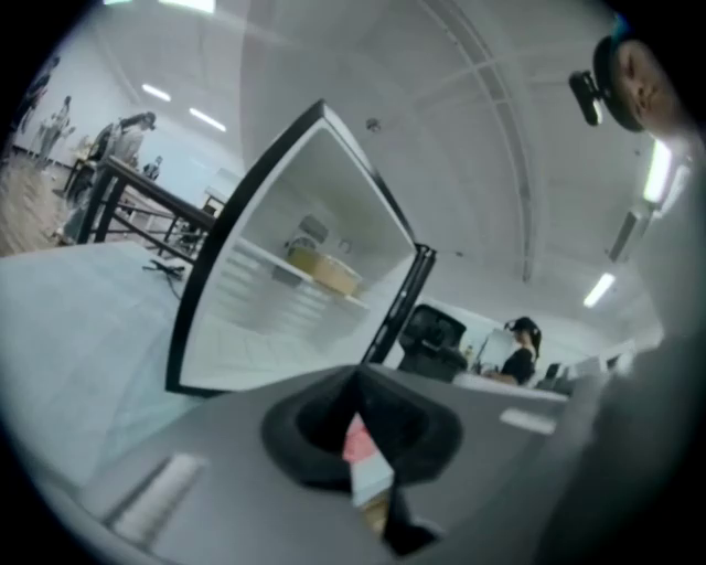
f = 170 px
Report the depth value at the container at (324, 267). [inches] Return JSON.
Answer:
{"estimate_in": 11.3}
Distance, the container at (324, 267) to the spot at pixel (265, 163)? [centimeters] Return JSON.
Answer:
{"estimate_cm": 17.9}
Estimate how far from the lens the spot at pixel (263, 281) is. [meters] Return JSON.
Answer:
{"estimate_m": 0.385}
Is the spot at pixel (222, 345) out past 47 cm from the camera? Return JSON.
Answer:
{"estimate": false}
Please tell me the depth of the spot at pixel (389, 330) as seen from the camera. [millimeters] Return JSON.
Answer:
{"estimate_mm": 408}
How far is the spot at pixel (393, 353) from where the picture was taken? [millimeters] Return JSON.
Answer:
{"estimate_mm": 421}
